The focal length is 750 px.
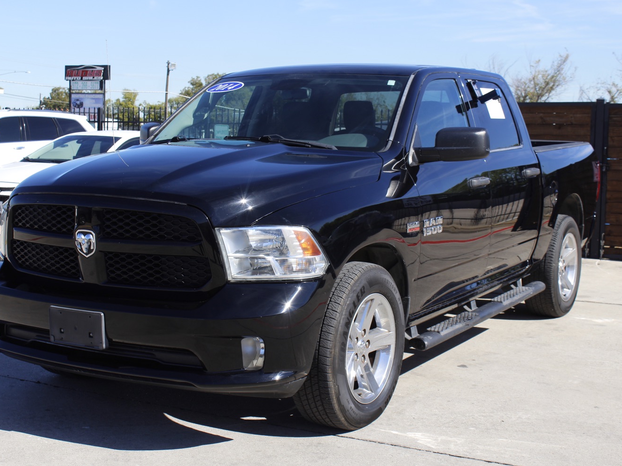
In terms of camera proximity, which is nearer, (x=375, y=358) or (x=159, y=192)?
(x=159, y=192)

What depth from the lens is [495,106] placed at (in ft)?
18.8

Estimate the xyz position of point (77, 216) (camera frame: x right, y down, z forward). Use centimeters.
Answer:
(-107, -8, 344)

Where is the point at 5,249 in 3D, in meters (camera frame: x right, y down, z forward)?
(-1.55, 0.08, 3.80)

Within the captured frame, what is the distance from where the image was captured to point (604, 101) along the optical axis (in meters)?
9.96

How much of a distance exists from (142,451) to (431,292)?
1937 mm

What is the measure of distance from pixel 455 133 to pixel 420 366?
1.66m

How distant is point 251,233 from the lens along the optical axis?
10.7 ft

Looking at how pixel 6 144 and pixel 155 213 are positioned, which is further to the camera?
pixel 6 144

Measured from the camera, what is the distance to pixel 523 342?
5826 millimetres

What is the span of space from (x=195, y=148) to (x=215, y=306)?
1.28m

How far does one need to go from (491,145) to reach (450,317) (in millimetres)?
1328

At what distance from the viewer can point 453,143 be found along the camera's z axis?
4206 mm

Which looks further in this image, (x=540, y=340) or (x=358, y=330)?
(x=540, y=340)

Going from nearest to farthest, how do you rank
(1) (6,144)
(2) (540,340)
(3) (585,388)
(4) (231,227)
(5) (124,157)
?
1. (4) (231,227)
2. (5) (124,157)
3. (3) (585,388)
4. (2) (540,340)
5. (1) (6,144)

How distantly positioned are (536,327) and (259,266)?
12.5 ft

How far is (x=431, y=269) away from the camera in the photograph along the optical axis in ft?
14.5

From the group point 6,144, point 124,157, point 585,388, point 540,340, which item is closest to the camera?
point 124,157

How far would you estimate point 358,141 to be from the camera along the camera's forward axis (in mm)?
4339

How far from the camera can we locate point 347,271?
360 centimetres

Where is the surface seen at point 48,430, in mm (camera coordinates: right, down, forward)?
(-1300, 976, 3705)

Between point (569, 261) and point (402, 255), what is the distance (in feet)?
11.2

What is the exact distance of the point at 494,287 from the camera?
5.45m
